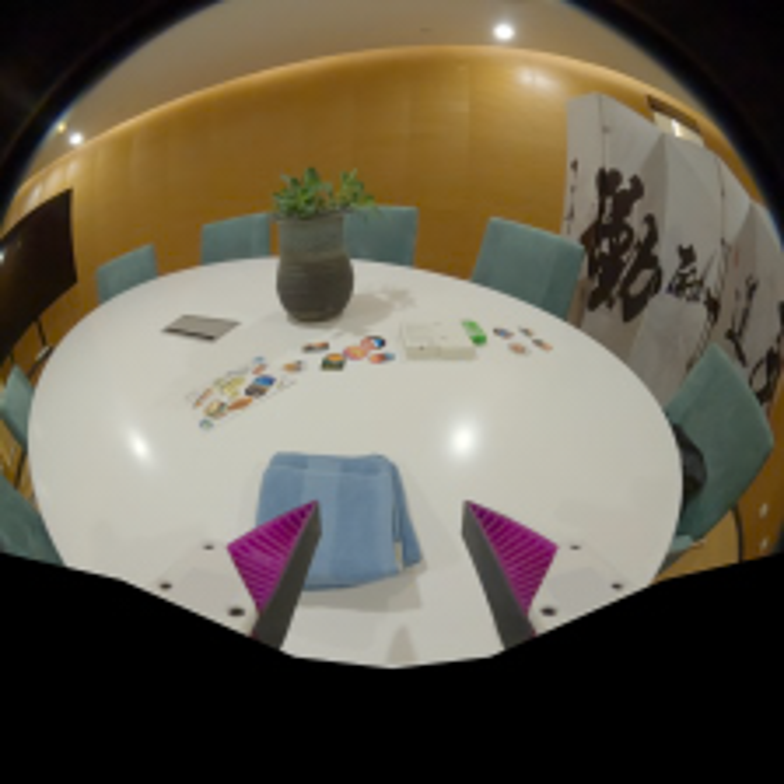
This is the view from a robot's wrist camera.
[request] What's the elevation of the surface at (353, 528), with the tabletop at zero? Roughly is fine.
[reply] Its height is 3 cm.
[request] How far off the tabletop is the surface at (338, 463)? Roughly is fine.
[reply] It's 3 cm up.
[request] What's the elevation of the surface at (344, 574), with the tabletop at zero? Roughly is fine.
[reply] It's 4 cm up.
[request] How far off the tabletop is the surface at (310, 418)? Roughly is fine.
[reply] Its height is 0 cm.
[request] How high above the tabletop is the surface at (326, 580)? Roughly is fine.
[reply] It's 3 cm up.
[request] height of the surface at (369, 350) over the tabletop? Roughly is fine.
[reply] It's 0 cm up.
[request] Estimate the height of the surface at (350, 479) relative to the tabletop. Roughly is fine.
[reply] Its height is 3 cm.
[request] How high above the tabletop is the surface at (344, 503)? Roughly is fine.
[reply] It's 3 cm up.
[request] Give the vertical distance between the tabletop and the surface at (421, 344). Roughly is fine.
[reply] Its height is 3 cm.
